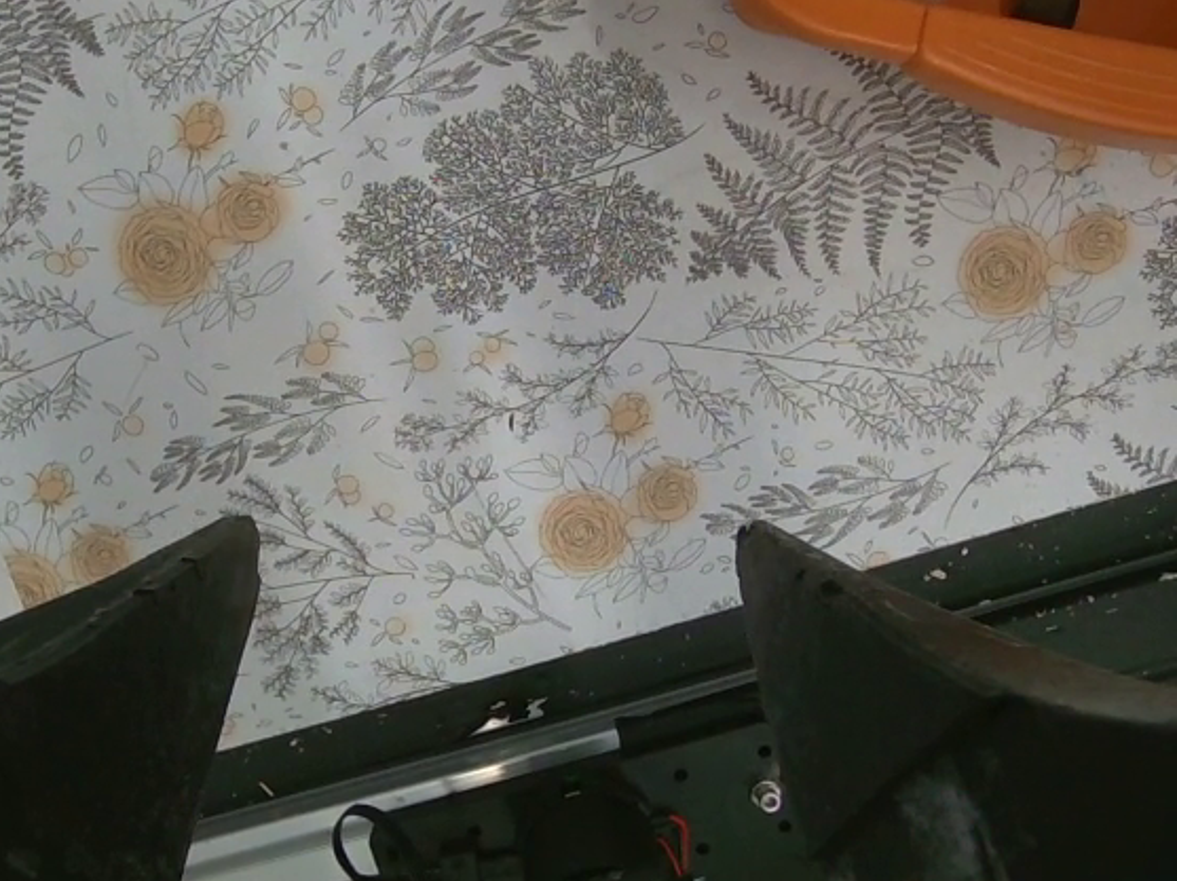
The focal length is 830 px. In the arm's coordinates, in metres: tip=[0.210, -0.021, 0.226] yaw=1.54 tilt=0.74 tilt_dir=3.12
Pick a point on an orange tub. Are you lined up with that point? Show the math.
Orange tub: at (1095, 81)
Going straight down, the gripper lands at: (499, 410)
Error right in the image ≈ 0.175 m
Error up in the image ≈ 0.111 m
Image right, in the arm's axes = (cos(yaw), sin(yaw)) = (cos(1.54), sin(1.54)) = (0.031, 1.000)
Image up, in the arm's axes = (-sin(yaw), cos(yaw)) = (-1.000, 0.031)
Move = error right × image right + error up × image up = 0.175 × (0.031, 1.000) + 0.111 × (-1.000, 0.031) = (-0.106, 0.178) m
Goal = tip + move = (0.210, -0.021) + (-0.106, 0.178) = (0.104, 0.157) m
Distance to move = √((-0.106)² + 0.178²) = 0.207 m
Lined up (within 0.02 m)? 0.207 ≥ 0.02, so no
